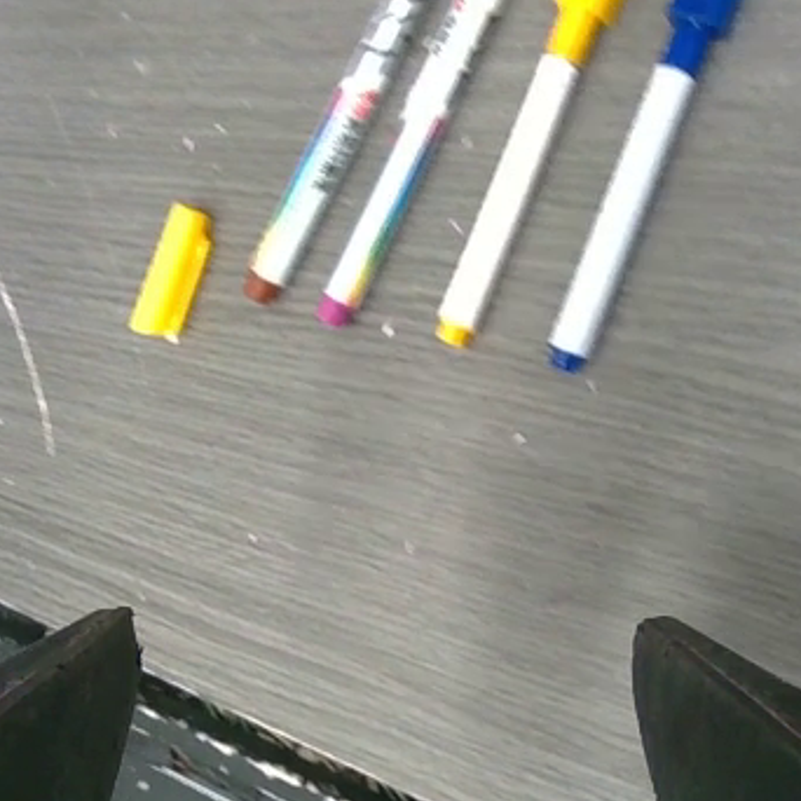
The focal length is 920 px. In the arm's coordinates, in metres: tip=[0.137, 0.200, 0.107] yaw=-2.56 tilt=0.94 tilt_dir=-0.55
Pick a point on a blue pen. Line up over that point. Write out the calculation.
Blue pen: pixel (612, 233)
Spot straight below the gripper: (582, 574)
Gap right in the picture: about 0.010 m
Gap up in the picture: about 0.082 m
Picture right, in the arm's axes = (cos(yaw), sin(yaw)) = (cos(-2.56), sin(-2.56)) = (-0.836, -0.549)
Picture up, in the arm's axes = (-sin(yaw), cos(yaw)) = (0.549, -0.836)
Move = gap right * picture right + gap up * picture up = 0.010 * (-0.836, -0.549) + 0.082 * (0.549, -0.836) = (0.037, -0.074) m
Goal = tip + move = (0.137, 0.200) + (0.037, -0.074) = (0.174, 0.126) m
Length of the move = sqrt(0.037^2 + (-0.074)^2) = 0.083 m
Already lined up (within 0.02 m)? 0.083 >= 0.02, so no
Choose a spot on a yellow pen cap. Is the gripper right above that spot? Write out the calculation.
Yellow pen cap: pixel (176, 268)
Spot straight below the gripper: (582, 574)
Gap right in the picture: about -0.126 m
Gap up in the picture: about 0.089 m
Picture right, in the arm's axes = (cos(yaw), sin(yaw)) = (cos(-2.56), sin(-2.56)) = (-0.836, -0.549)
Picture up, in the arm's axes = (-sin(yaw), cos(yaw)) = (0.549, -0.836)
Move = gap right * picture right + gap up * picture up = -0.126 * (-0.836, -0.549) + 0.089 * (0.549, -0.836) = (0.154, -0.005) m
Goal = tip + move = (0.137, 0.200) + (0.154, -0.005) = (0.291, 0.195) m
Length of the move = sqrt(0.154^2 + (-0.005)^2) = 0.154 m
Lined up (within 0.02 m)? 0.154 >= 0.02, so no
